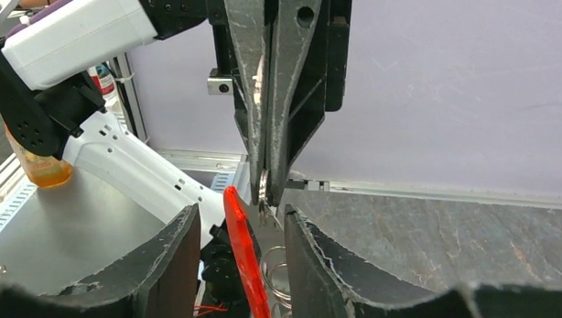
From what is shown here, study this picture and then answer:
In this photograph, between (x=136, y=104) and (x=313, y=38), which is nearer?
(x=313, y=38)

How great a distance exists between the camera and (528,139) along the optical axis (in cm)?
71.3

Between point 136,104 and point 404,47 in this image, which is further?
point 136,104

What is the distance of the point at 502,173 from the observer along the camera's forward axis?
761 millimetres

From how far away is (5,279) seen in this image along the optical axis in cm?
55.9

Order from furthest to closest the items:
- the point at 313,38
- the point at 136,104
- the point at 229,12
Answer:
the point at 136,104 → the point at 313,38 → the point at 229,12

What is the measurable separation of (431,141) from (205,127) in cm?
42.0

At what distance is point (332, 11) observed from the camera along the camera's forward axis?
0.672 feet

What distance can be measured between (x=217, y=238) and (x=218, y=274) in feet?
0.170

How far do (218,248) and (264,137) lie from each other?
0.310 m

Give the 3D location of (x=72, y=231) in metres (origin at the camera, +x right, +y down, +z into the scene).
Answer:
(-0.353, 0.122, 0.637)

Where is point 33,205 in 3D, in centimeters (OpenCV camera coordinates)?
(-45.4, 8.5, 68.3)

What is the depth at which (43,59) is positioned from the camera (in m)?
0.350

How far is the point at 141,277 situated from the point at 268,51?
12.0 cm

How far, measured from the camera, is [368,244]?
0.630 meters

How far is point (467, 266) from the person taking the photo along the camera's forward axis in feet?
1.967

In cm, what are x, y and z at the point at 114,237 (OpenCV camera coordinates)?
(-27.5, 13.0, 62.9)

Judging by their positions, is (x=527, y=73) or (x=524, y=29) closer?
(x=524, y=29)

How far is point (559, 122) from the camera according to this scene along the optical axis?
0.688 metres

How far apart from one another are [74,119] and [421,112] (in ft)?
1.800

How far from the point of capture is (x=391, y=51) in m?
0.641

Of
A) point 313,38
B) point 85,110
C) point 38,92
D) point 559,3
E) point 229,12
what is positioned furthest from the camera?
point 559,3

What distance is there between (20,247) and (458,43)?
2.499ft
